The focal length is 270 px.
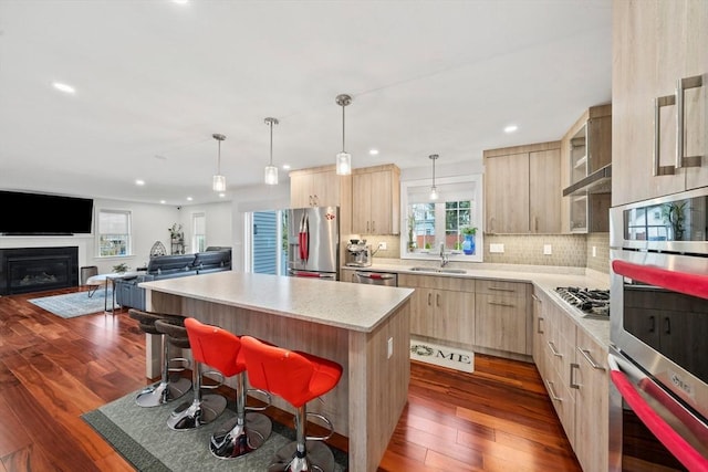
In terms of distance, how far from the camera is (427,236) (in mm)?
4184

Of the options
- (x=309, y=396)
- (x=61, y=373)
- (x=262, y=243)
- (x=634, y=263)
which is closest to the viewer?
(x=634, y=263)

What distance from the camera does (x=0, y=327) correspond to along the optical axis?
4.03m

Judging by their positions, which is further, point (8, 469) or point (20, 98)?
point (20, 98)

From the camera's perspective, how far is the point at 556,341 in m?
1.93

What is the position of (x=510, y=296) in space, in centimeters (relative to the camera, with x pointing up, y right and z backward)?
(-68, 176, -299)

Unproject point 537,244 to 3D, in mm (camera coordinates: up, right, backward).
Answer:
(-113, 2343, -3412)

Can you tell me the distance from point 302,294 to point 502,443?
1.72 m

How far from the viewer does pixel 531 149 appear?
3.19m

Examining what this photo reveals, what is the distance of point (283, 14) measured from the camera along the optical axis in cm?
137

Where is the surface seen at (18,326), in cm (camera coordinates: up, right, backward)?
(-138, -512, -407)

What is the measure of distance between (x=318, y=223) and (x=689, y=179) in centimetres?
375

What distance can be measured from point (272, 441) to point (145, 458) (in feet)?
2.51

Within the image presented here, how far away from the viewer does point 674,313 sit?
79 cm

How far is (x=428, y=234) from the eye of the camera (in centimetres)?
418

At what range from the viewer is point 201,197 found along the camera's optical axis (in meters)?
7.62

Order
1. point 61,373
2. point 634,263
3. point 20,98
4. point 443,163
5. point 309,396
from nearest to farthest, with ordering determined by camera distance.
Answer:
point 634,263 → point 309,396 → point 20,98 → point 61,373 → point 443,163

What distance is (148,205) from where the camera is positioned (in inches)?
345

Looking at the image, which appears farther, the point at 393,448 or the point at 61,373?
the point at 61,373

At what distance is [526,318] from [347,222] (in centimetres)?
267

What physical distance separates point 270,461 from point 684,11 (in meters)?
2.65

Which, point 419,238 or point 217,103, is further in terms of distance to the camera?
point 419,238

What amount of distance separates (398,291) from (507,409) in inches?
50.7
